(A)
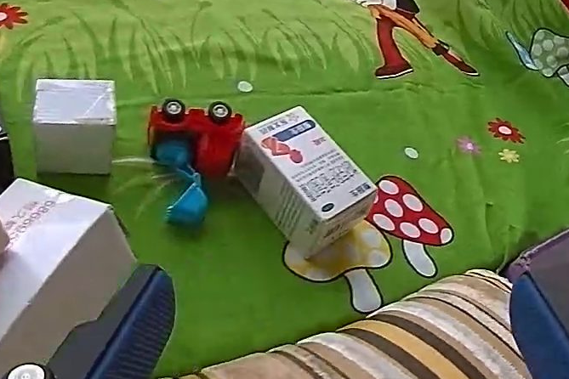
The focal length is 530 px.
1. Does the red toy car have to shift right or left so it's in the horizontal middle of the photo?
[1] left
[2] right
2
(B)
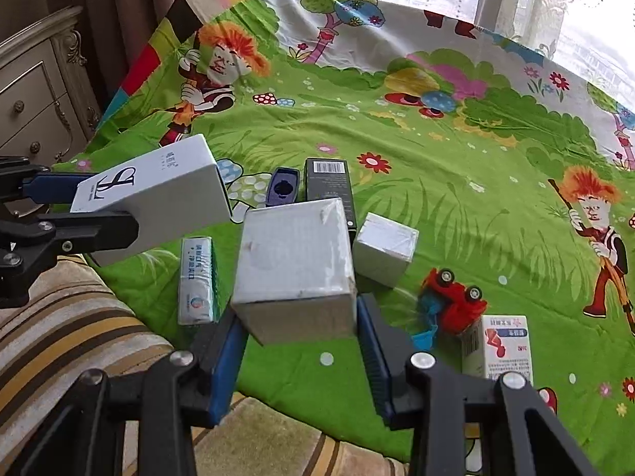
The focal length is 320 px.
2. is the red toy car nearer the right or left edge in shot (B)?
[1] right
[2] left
1
